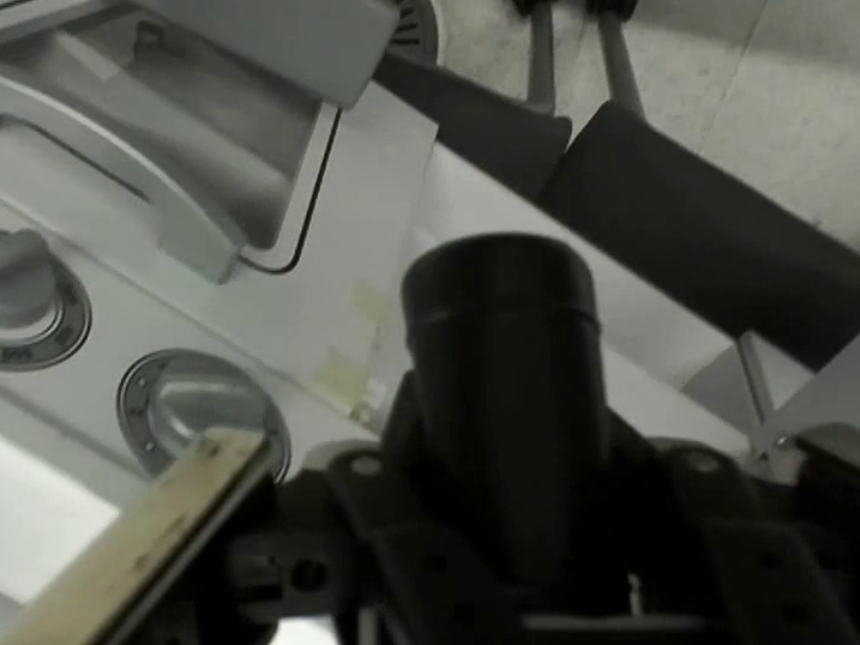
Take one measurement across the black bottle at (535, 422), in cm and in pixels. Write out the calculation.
Real size ~ 2.8 cm
Endpoints: (424, 435), (608, 415)
Size in the image = sqrt((608 - 424)**2 + (435 - 415)**2) = 185 px
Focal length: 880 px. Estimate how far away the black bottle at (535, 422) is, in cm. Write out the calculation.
Depth = focal length * real size / size in the image = 880 * 2.8 / 185 = 13.3 cm
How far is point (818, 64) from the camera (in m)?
0.991
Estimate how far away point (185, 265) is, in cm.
32.1
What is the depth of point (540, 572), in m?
0.114
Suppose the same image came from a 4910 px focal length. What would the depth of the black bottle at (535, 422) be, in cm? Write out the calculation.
Depth = focal length * real size / size in the image = 4910 * 2.8 / 185 = 74.3 cm
